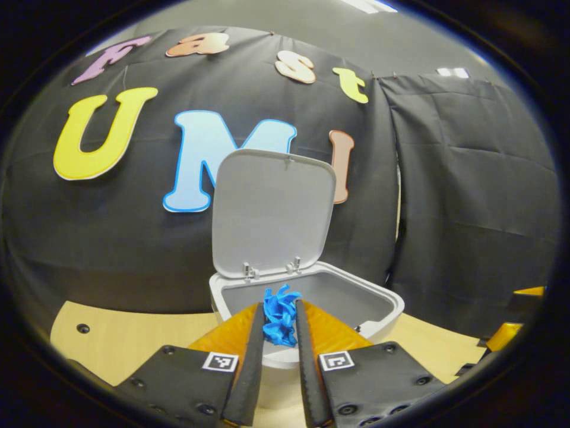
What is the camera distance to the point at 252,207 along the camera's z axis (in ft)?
0.82

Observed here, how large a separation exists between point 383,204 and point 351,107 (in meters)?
0.51

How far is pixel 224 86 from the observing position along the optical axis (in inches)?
16.75

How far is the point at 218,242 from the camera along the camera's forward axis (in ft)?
0.77

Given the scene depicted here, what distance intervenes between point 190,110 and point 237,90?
0.16 meters

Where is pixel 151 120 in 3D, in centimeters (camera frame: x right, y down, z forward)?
(-33.9, -27.8, 34.3)

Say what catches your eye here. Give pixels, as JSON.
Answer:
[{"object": "open bin", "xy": [309, 297]}]

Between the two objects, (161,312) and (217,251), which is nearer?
(217,251)

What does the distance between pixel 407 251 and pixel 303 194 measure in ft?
2.16

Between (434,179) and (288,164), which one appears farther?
(434,179)

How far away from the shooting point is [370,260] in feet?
2.37

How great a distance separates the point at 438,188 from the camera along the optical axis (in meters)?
0.57

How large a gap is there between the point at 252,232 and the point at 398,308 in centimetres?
22.7

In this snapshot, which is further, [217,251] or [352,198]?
[352,198]

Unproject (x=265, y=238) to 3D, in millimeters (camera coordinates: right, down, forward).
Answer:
(-28, 39, 270)

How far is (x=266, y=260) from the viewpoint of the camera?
27.8cm

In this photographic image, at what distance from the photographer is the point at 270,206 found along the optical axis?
0.866 feet

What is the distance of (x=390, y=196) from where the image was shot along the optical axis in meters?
0.71
